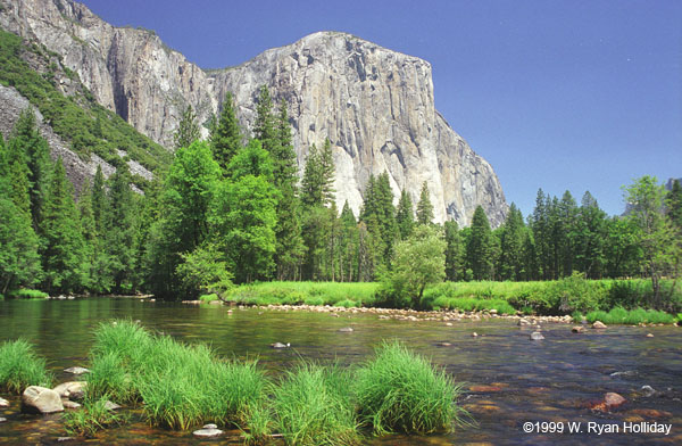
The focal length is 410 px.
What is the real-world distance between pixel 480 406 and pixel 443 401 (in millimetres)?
1704

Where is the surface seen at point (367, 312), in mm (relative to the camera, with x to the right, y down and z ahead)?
(1886, 6302, 29172)

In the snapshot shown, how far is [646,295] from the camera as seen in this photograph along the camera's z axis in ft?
77.3

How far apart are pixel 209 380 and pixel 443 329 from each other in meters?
14.7

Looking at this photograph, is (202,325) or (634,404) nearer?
(634,404)

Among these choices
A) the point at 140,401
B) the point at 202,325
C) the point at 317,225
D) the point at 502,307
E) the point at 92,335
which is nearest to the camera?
the point at 140,401

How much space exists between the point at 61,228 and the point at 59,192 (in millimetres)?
4846

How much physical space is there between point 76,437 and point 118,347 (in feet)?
8.88

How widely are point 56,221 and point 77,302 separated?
56.6 feet

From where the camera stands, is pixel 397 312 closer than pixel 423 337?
No

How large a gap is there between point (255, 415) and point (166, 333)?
1066 centimetres

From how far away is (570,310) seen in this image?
24828 mm

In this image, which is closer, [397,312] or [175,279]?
[397,312]

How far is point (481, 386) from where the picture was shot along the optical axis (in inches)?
322

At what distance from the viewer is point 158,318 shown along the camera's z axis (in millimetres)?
21656

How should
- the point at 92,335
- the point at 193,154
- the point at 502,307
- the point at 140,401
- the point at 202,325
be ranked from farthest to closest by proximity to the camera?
the point at 193,154, the point at 502,307, the point at 202,325, the point at 92,335, the point at 140,401

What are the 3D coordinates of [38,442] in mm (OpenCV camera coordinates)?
(-3658, 2642, 4988)

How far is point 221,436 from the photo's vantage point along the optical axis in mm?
5289

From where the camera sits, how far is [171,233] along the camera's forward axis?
141 ft

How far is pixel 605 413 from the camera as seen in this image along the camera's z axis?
258 inches

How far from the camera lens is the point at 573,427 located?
589 cm

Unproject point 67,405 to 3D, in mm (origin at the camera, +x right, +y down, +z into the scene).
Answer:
(-4188, 2795, 6328)

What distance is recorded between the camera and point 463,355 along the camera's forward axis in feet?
38.5
